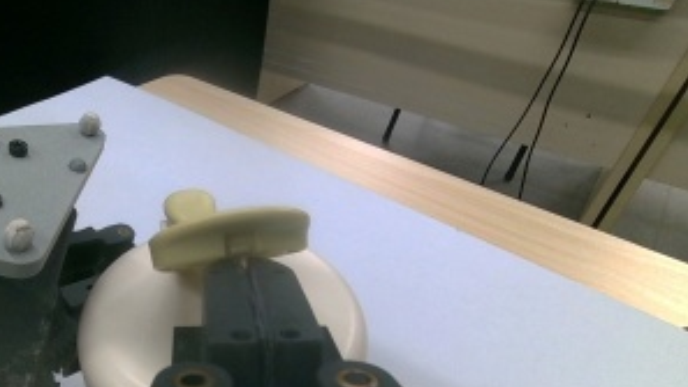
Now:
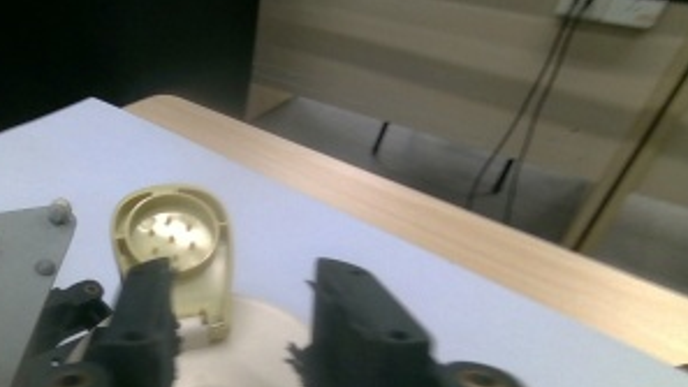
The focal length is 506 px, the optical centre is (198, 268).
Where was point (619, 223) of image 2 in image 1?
[635, 210]
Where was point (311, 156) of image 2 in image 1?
[321, 132]
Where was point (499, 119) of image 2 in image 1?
[512, 105]
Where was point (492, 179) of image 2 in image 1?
[504, 166]
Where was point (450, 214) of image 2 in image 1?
[458, 186]
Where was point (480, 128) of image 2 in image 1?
[493, 114]
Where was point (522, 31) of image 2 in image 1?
[536, 15]
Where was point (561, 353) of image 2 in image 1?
[563, 312]
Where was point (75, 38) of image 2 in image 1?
[87, 22]
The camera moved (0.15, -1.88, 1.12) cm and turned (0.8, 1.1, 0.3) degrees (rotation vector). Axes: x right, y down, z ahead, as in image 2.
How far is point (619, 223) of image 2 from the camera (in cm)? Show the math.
Match in image 1: (635, 210)
Lens distortion: small
Corrected for the turn = (635, 210) rotated by (-0.8, -1.1, -0.3) degrees = (617, 216)
Parallax in y = 216 - 223 = -7 px, too small to triangulate
Depth by eye ≈ 155.1 cm
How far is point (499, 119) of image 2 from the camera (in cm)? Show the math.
Match in image 1: (512, 105)
Lens distortion: small
Corrected for the turn = (512, 105) rotated by (-0.8, -1.1, -0.3) degrees = (497, 113)
Parallax in y = 113 - 119 = -6 px, too small to triangulate
Depth by eye ≈ 127.6 cm
